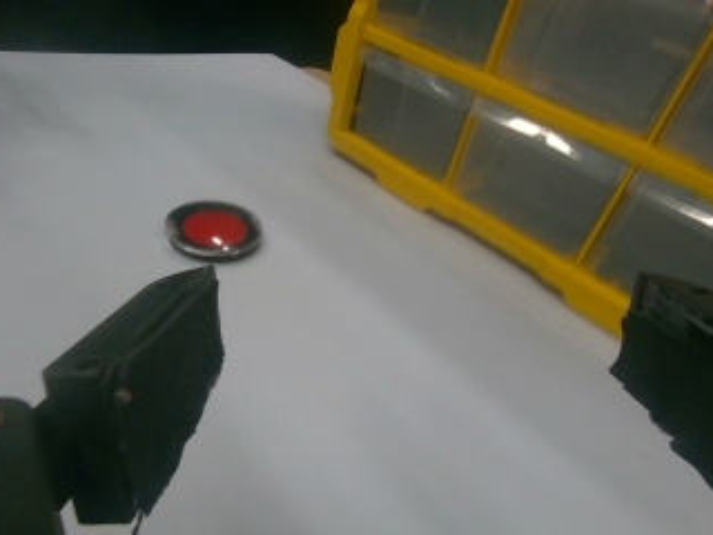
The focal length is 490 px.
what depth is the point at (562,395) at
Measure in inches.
Its depth is about 10.8 in.

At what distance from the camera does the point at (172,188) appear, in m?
Depth: 0.363 m.

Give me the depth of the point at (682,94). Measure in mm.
Around 272 mm.

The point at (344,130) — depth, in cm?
Its depth is about 45.7 cm.

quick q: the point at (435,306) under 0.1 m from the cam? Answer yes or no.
No.

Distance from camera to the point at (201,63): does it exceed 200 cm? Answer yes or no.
No.

